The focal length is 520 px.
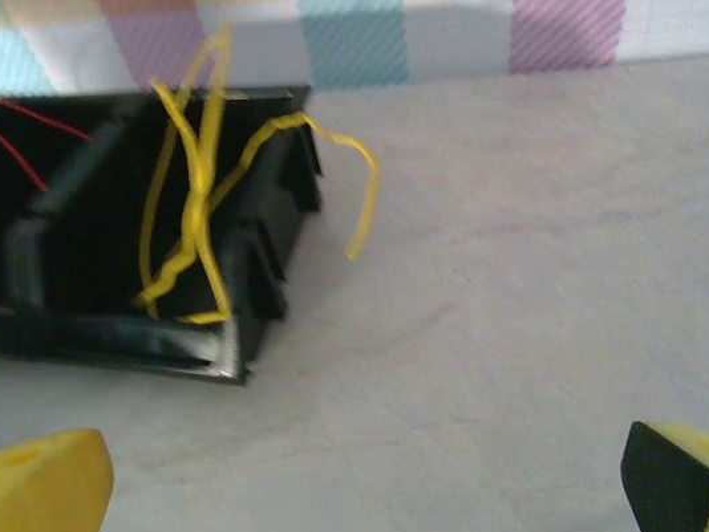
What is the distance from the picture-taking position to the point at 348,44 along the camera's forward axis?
1.477 feet

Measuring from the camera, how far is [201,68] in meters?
0.482

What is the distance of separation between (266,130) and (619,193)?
0.766ft

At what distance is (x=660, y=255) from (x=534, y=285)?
0.076 meters

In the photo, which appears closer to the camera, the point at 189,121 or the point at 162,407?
the point at 162,407

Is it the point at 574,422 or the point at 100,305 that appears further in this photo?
the point at 100,305

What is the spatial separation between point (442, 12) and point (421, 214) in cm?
19.1

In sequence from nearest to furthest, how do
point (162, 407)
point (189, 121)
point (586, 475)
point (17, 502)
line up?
point (17, 502), point (586, 475), point (162, 407), point (189, 121)

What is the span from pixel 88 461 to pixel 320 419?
0.180 metres

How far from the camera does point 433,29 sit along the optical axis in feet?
1.423

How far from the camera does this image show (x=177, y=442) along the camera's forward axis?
26.4 centimetres

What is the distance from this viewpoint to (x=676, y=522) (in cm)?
8.0

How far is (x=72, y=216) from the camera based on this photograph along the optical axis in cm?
28.2

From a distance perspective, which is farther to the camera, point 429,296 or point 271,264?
point 429,296

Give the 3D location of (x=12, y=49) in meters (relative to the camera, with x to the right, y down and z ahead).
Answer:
(-0.323, -0.205, 0.487)

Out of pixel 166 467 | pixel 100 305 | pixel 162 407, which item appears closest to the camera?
pixel 166 467

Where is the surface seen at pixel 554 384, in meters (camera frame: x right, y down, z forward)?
(0.098, 0.058, 0.256)

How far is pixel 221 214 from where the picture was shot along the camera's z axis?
1.185 feet

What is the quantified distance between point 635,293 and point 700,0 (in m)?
0.275

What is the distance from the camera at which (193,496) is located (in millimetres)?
245

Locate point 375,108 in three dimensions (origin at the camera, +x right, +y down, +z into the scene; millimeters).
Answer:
(18, -134, 439)

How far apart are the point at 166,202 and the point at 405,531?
0.262 m

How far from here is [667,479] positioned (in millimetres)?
82
